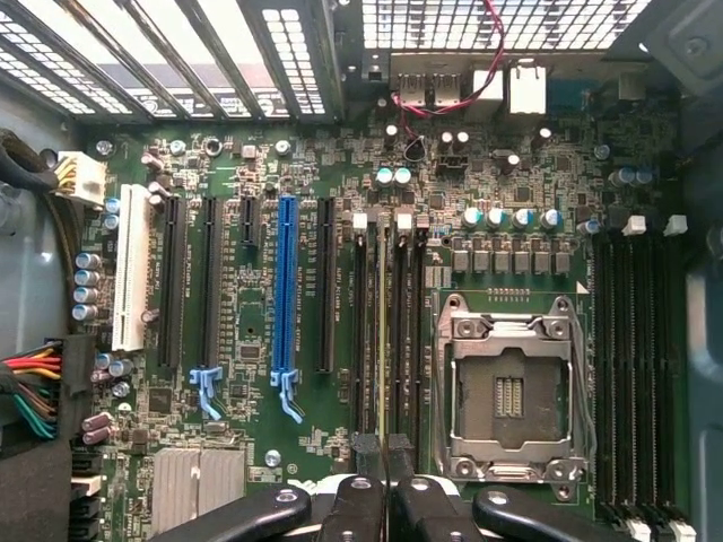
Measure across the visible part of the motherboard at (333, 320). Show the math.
True span ~ 31.2 cm
Edge pixels: (88, 331), (681, 306)
Apparent span = sqrt((681 - 88)**2 + (331 - 306)**2) = 594 px
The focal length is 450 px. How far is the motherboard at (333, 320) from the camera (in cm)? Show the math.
Depth = focal length * true span / apparent span = 450 * 31.2 / 594 = 23.6 cm
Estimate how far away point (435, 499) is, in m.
0.092
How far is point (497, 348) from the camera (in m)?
0.222
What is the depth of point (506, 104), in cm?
21.2
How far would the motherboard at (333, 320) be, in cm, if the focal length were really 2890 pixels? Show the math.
Depth = focal length * true span / apparent span = 2890 * 31.2 / 594 = 151.8 cm
